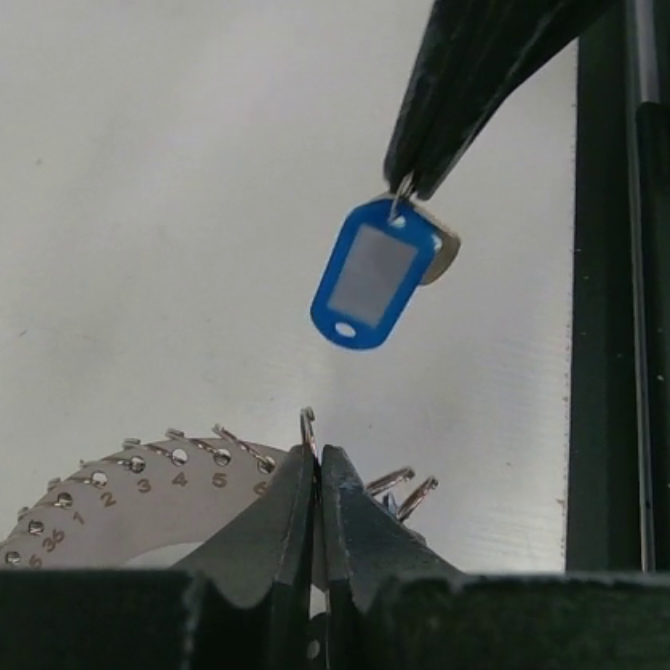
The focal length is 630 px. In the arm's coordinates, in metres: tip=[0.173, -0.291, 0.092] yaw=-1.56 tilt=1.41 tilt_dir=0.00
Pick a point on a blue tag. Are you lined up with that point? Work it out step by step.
Blue tag: pixel (381, 258)
Where the gripper would land if lowered vertically: (304, 553)
Offset right in the picture ~ 0.013 m
Offset up in the picture ~ 0.039 m
Picture right, in the arm's axes = (cos(yaw), sin(yaw)) = (cos(-1.56), sin(-1.56)) = (0.011, -1.000)
Picture up, in the arm's axes = (-sin(yaw), cos(yaw)) = (1.000, 0.011)
Move = offset right * picture right + offset up * picture up = 0.013 * (0.011, -1.000) + 0.039 * (1.000, 0.011) = (0.039, -0.013) m
Goal = tip + move = (0.173, -0.291) + (0.039, -0.013) = (0.212, -0.304) m
Length of the move = sqrt(0.039**2 + (-0.013)**2) = 0.041 m
Lined up (within 0.02 m)? 0.041 >= 0.02, so no
